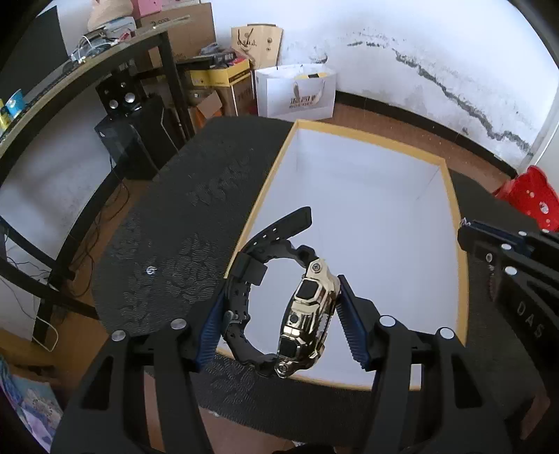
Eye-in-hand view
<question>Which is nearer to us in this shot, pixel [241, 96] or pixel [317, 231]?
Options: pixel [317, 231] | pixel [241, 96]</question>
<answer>pixel [317, 231]</answer>
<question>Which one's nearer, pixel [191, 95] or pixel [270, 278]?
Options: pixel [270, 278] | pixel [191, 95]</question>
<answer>pixel [270, 278]</answer>
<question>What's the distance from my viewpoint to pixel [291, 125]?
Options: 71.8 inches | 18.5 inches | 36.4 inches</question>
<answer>18.5 inches</answer>
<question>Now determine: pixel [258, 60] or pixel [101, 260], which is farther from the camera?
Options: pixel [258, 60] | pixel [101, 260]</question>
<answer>pixel [258, 60]</answer>
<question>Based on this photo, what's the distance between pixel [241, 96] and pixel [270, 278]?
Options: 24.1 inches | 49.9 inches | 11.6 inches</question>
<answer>49.9 inches</answer>
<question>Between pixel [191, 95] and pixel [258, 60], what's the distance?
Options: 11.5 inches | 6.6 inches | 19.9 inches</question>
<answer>19.9 inches</answer>
